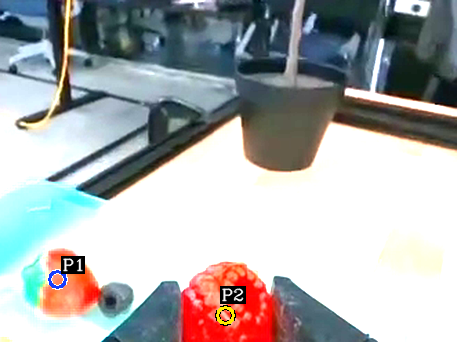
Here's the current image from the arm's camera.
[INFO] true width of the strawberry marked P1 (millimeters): 41
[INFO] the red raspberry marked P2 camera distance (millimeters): 96
